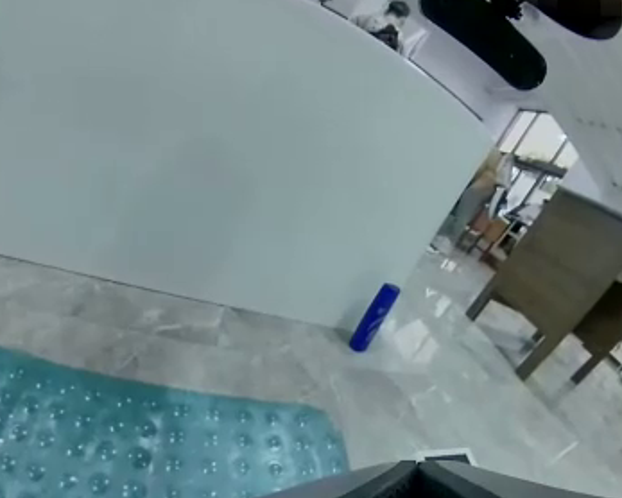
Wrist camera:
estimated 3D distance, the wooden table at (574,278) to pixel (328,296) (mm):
891
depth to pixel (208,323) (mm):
519
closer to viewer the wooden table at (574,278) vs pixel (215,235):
pixel (215,235)
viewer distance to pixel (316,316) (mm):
621
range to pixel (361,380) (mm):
493
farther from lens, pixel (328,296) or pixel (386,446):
pixel (328,296)
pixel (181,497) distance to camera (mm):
234
